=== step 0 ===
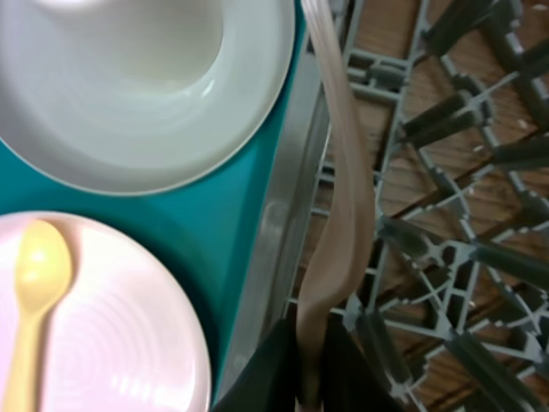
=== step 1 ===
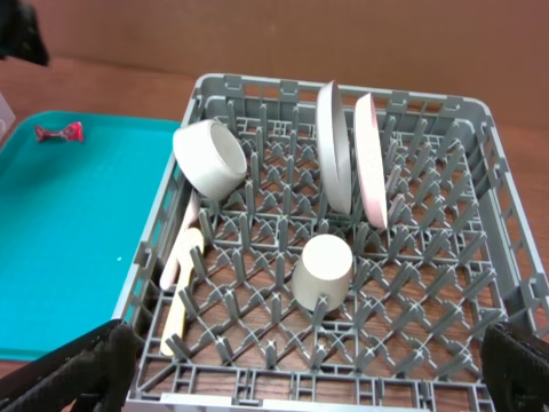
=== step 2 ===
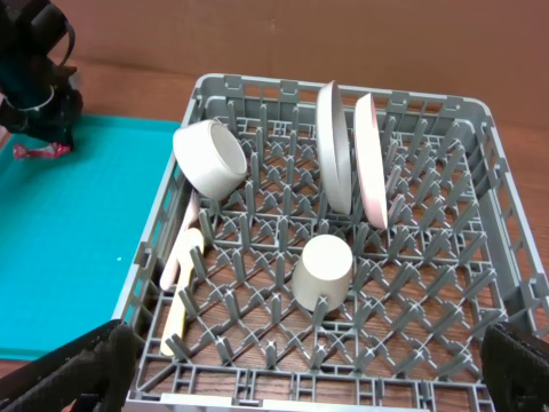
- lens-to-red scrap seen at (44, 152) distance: 629 millimetres
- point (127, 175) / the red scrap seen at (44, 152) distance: 136 millimetres
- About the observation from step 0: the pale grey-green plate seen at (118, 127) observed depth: 227 millimetres
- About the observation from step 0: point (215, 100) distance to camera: 220 millimetres
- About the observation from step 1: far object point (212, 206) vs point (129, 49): Point (129, 49)
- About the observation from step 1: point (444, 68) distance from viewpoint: 658 millimetres
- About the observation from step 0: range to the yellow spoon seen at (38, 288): 233 millimetres
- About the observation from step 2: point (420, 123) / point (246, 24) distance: 359 millimetres
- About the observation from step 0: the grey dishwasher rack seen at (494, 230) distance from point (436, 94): 82 millimetres
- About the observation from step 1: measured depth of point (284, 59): 715 millimetres
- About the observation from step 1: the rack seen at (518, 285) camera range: 455 millimetres
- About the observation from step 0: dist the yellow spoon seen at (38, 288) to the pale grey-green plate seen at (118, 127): 107 millimetres
